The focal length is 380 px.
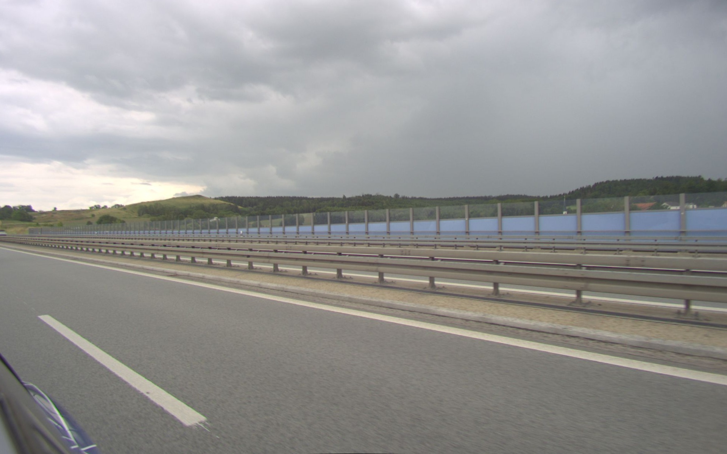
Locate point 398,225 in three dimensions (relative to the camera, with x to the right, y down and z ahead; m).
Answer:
(2.87, -0.02, 26.36)

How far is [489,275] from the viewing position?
261 inches

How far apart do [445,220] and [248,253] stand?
15301 mm

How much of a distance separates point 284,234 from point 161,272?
2118 cm

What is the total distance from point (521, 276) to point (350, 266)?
3850 mm

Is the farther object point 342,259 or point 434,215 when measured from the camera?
point 434,215

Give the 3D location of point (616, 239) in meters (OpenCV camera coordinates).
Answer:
(12.23, 0.63, 17.87)

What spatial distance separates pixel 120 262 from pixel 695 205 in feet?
82.9

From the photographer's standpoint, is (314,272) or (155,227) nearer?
(314,272)

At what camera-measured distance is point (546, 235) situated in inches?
744

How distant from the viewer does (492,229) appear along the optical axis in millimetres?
21951

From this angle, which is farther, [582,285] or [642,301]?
[642,301]

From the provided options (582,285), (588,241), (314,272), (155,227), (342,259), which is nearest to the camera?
(582,285)

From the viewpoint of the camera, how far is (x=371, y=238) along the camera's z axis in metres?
26.0

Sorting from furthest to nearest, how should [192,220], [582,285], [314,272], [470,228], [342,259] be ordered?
[192,220] > [470,228] > [314,272] > [342,259] > [582,285]

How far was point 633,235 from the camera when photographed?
16555 mm

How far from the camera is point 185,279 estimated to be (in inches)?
458

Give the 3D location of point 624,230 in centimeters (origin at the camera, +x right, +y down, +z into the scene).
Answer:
(1258, 25, 1782)

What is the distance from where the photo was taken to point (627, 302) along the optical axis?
19.9 ft

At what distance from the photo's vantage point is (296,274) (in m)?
10.3

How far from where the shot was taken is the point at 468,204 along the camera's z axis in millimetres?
23042

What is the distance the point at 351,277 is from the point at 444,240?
1396 cm

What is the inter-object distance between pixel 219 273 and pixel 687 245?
17.9 meters
